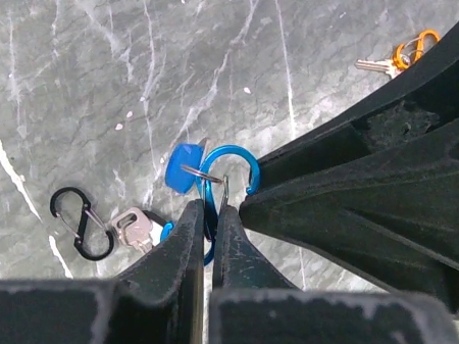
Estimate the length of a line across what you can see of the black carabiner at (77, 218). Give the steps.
Real span ≈ 5.1 cm
Edges: (58, 190), (105, 256)
Span in the image = √((105 − 58)² + (256 − 190)²) = 81 px
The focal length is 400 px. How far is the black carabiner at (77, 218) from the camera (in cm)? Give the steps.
Distance = focal length × real span / span in the image = 400 × 5.1 / 81 = 25.2 cm
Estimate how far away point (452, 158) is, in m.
0.10
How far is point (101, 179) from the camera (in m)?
0.26
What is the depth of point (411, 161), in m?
0.11
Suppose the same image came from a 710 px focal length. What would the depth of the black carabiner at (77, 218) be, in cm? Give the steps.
Distance = focal length × real span / span in the image = 710 × 5.1 / 81 = 44.7 cm
